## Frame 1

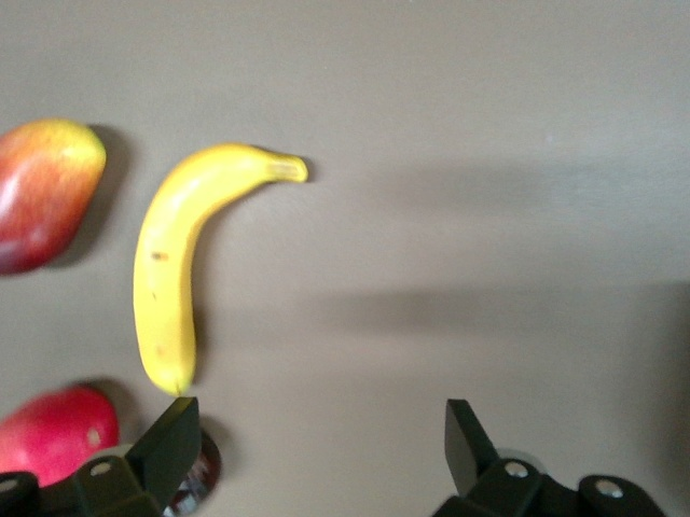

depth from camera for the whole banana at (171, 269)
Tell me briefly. About 272 mm.
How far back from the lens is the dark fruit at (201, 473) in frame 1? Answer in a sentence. It's 288 mm away.
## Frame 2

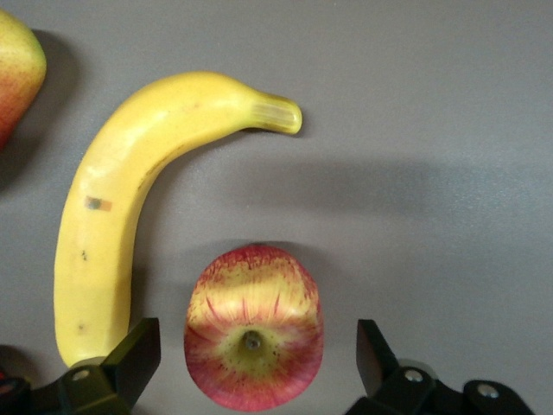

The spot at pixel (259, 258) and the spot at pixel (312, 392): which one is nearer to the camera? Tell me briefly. The spot at pixel (259, 258), it seems.
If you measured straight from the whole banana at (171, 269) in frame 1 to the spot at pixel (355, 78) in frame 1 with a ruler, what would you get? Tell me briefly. About 178 mm, straight-line.
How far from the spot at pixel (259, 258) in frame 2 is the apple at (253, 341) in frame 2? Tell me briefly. Best guess: 39 mm.
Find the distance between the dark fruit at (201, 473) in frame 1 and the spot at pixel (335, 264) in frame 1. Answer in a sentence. It's about 173 mm.
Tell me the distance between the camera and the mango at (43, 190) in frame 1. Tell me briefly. 254 mm, roughly.
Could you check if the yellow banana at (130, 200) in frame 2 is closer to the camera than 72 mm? no
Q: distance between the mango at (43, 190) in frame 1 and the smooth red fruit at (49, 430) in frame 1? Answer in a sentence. It comes to 156 mm.
